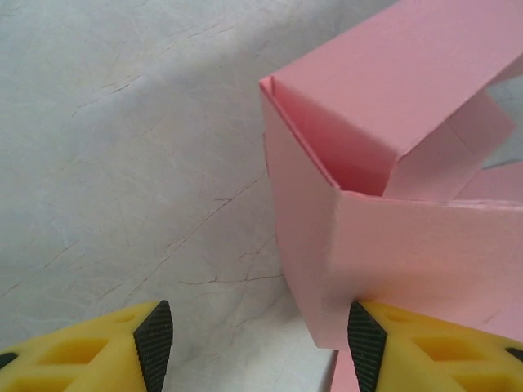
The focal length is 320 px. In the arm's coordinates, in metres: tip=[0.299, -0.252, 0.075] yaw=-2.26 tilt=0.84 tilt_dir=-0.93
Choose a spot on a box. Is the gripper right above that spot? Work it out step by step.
Box: at (392, 246)
Going straight down, the gripper lands at: (226, 317)
Offset right in the image ≈ 0.022 m
Offset up in the image ≈ 0.016 m
Image right, in the arm's axes = (cos(yaw), sin(yaw)) = (cos(-2.26), sin(-2.26)) = (-0.636, -0.772)
Image up, in the arm's axes = (-sin(yaw), cos(yaw)) = (0.772, -0.636)
Move = offset right · image right + offset up · image up = 0.022 · (-0.636, -0.772) + 0.016 · (0.772, -0.636) = (-0.002, -0.027) m
Target = tip + move = (0.299, -0.252) + (-0.002, -0.027) = (0.297, -0.279) m
Length of the move = √((-0.002)² + (-0.027)²) = 0.027 m
Lined up (within 0.02 m)? 0.027 ≥ 0.02, so no
